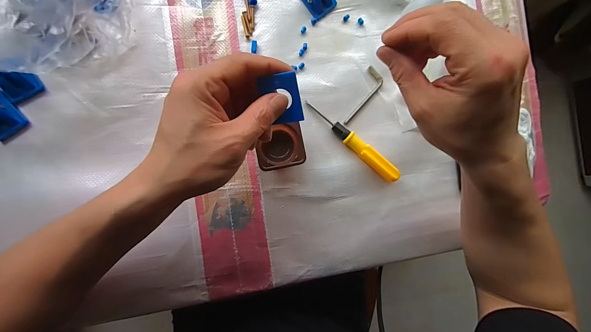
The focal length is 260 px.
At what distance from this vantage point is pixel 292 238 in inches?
12.21

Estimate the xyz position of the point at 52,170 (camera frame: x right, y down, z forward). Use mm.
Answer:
(-265, 5, 283)

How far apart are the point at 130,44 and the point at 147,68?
3.1 centimetres

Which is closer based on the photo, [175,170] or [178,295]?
[175,170]

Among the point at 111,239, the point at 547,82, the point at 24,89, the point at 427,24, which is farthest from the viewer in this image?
the point at 547,82

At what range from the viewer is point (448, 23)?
160 mm

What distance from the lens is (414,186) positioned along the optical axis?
1.087 feet

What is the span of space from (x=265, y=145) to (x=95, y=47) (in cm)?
20.8

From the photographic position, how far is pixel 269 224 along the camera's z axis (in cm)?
30.5

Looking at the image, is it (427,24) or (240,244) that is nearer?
(427,24)

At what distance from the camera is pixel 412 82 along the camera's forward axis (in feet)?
0.65

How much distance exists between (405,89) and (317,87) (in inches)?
5.36

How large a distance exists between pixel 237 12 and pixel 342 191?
25.1 cm

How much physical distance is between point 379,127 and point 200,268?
0.28m

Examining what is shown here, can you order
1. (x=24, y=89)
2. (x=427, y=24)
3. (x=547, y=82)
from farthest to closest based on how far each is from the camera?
(x=547, y=82)
(x=24, y=89)
(x=427, y=24)

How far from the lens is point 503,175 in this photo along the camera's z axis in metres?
0.20

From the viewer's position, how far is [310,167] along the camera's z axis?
0.32 metres

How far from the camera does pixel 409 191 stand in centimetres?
32.9

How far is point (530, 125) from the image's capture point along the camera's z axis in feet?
1.14

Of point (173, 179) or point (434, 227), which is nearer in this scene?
point (173, 179)

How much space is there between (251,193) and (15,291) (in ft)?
0.66

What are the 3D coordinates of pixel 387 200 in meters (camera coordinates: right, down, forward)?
(0.116, 0.043, 0.327)

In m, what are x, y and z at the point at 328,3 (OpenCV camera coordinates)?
(0.040, -0.201, 0.319)
